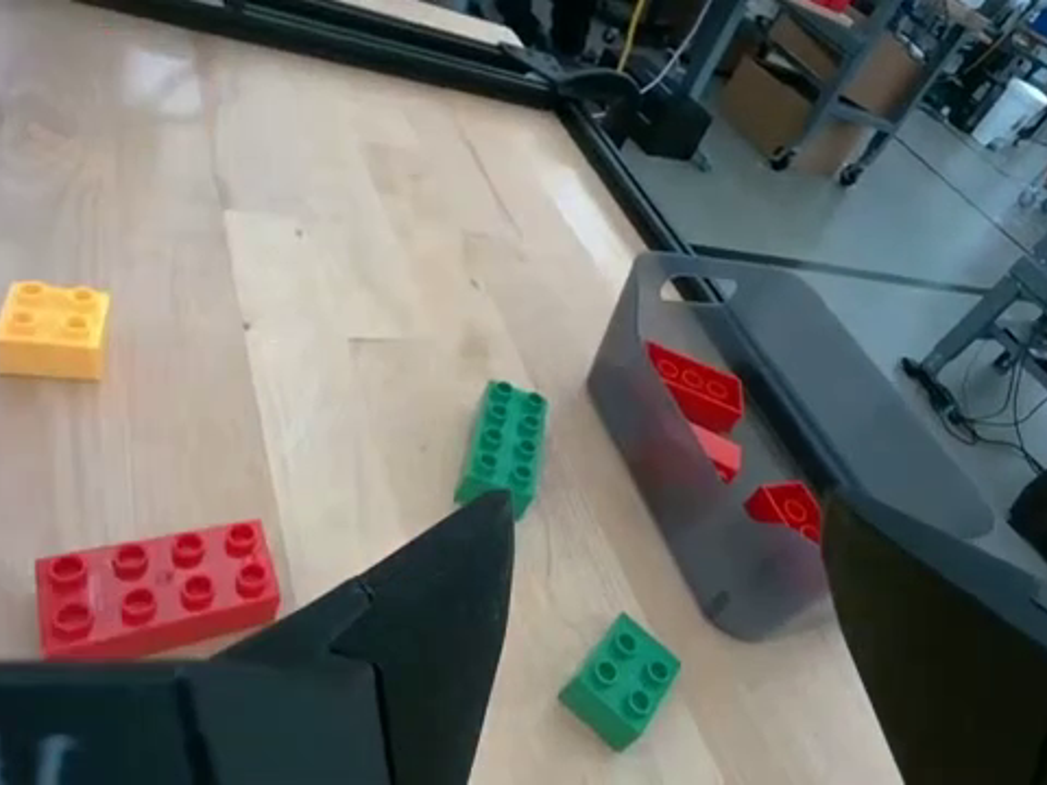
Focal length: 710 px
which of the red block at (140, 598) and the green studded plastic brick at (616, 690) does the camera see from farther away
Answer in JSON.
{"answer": "green studded plastic brick"}
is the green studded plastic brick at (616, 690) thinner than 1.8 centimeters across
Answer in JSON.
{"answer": false}
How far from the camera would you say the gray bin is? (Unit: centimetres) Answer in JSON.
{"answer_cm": 30.3}
